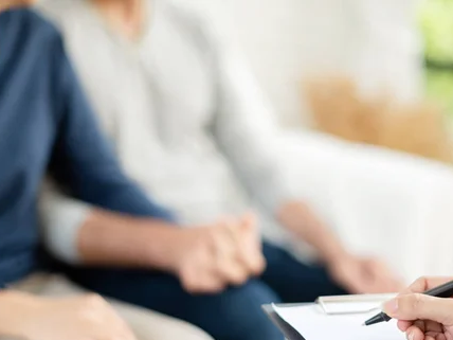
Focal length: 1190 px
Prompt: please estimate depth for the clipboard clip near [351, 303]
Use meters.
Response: 1.17

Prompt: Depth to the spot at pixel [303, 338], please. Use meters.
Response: 1.10

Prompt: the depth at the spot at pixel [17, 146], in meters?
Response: 1.34

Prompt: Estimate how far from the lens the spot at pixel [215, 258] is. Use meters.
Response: 1.35

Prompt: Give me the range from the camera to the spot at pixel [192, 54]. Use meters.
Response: 1.61

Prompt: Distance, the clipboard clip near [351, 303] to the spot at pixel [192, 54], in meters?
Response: 0.56

